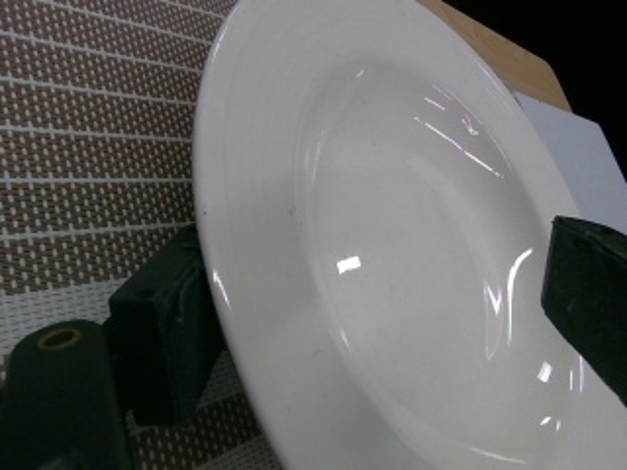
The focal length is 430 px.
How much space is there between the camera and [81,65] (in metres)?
0.116

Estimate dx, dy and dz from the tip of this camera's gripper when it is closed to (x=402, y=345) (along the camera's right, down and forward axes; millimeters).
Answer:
(12, 33, 36)

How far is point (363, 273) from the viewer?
147 millimetres

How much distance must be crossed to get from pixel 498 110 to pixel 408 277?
0.104 meters

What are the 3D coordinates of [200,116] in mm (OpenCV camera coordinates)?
(-22, -24, 87)

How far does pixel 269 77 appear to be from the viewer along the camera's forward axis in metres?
0.110

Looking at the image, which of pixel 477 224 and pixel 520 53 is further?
pixel 520 53

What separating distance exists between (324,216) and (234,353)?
72 mm

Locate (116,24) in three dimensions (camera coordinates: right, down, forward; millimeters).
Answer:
(-57, -61, 128)

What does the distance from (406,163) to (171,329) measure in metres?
0.139

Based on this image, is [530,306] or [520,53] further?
[520,53]

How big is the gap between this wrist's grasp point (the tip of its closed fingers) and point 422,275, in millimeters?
63

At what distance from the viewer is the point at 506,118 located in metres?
0.206

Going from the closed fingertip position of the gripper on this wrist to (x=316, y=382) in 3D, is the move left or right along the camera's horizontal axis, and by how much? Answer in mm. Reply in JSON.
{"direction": "left", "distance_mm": 19}

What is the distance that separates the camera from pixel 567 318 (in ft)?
0.296

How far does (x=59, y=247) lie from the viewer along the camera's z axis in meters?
0.097

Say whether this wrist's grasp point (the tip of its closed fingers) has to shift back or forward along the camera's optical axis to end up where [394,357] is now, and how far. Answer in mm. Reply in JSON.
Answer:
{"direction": "forward", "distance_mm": 31}

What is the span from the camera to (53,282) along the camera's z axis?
9.4 cm

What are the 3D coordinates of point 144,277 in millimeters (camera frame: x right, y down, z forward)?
(-27, 7, 70)

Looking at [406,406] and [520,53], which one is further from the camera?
[520,53]

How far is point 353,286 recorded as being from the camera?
0.141 meters

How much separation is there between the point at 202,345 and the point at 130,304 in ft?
0.056

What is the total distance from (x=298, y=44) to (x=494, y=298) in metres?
0.141

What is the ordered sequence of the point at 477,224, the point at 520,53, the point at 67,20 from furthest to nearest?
the point at 520,53, the point at 477,224, the point at 67,20

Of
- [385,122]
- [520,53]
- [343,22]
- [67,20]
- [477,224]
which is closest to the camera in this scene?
[67,20]

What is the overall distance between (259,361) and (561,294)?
0.068 meters

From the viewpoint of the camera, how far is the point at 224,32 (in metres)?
0.100
